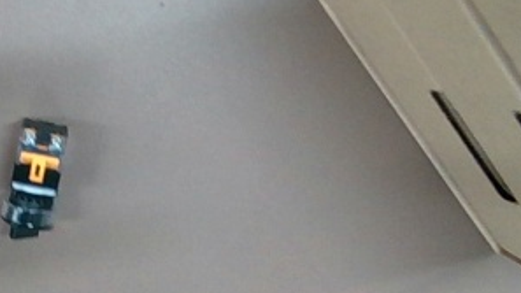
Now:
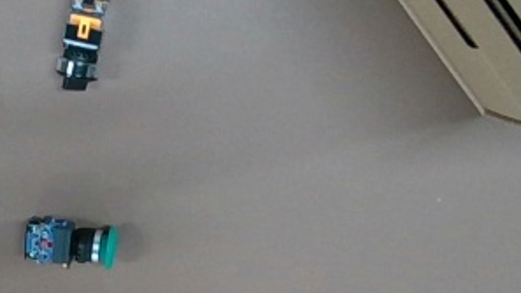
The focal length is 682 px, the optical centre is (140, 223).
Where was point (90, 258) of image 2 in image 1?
out of view
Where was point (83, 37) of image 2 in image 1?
[37, 180]
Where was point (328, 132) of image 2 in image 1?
[326, 275]
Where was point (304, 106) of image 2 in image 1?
[299, 247]
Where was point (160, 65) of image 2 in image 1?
[129, 203]
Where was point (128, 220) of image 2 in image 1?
out of view
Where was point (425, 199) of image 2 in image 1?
out of view
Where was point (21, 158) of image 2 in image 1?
out of view
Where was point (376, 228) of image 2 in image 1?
out of view
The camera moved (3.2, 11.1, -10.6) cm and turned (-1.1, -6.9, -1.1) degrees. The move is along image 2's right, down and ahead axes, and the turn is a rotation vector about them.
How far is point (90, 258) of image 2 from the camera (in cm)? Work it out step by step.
In image 1: out of view, so can't triangulate
Depth ≈ 59.7 cm
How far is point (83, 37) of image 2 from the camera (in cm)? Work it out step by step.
In image 1: (37, 180)
Lens distortion: small
Corrected for the turn = (37, 180) rotated by (1.1, 6.9, 1.1) degrees = (121, 166)
Shift in y = 166 - 37 = 129 px
Pixels from centre = 166 - 223 = -57 px
Depth = (focal length * move down - pixels from centre * move ahead) / shift = (682 * 11.1 - (-57) * (-10.6)) / 129 = (7570.2 - 604.2) / 129 = 6966 / 129 = 54.0 cm
